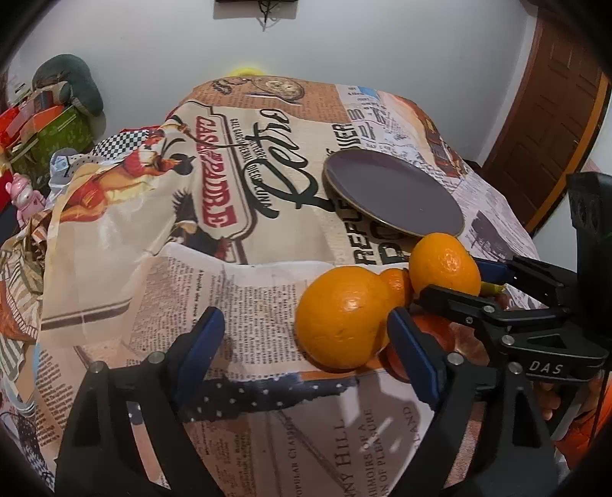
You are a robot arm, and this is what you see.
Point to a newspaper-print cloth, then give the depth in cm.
(237, 198), 24 cm
